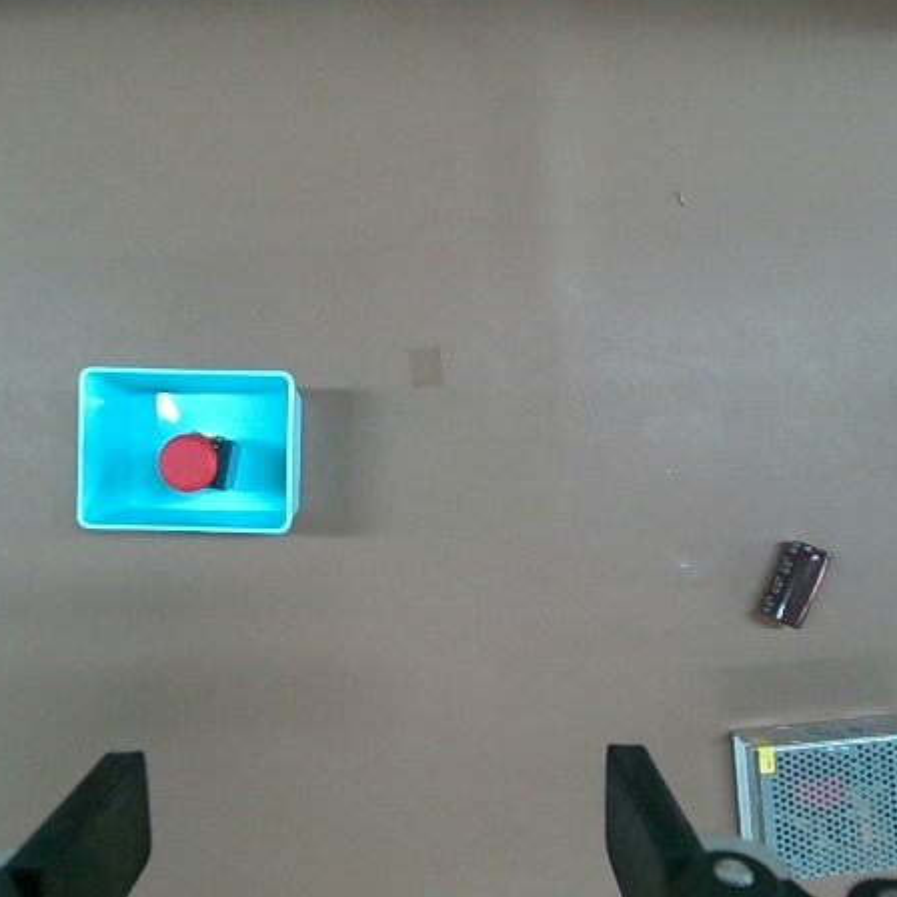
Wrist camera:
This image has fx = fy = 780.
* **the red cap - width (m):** 0.038
